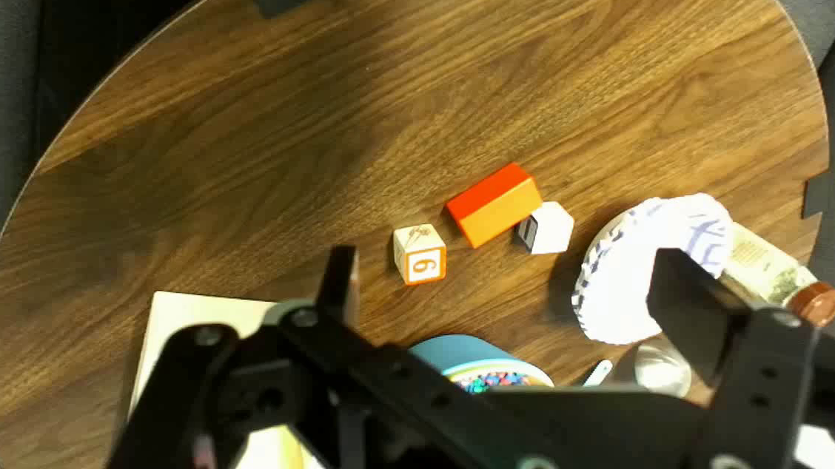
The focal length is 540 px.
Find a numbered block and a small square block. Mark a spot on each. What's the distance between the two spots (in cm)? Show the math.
Numbered block: at (420, 249), depth ~ 38.1 cm
Small square block: at (545, 231), depth ~ 40.8 cm
Difference across the image ~ 9.6 cm
Depth difference = 40.8 - 38.1 = 2.7 cm
Total distance = sqrt(difference across the image**2 + depth difference**2) = sqrt(9.6**2 + 2.7**2) = 10.0 cm
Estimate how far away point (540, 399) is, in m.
0.094
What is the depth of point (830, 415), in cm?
11.4
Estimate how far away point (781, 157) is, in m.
0.484
